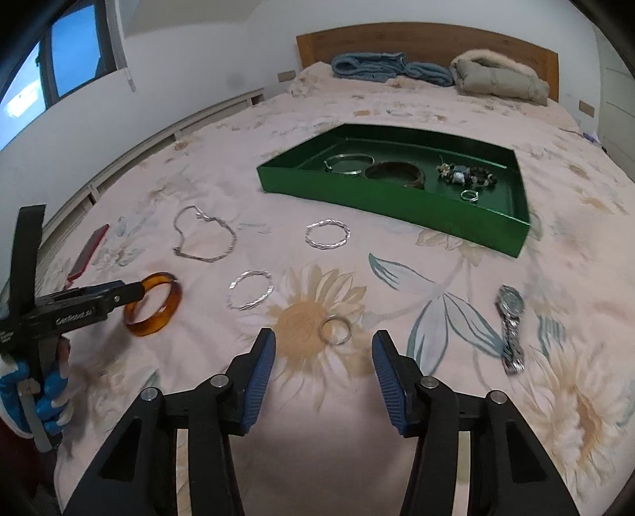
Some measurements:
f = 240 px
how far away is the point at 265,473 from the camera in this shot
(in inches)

3.7 inches

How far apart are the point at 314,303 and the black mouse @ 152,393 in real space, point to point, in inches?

no black mouse in view

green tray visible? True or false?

true

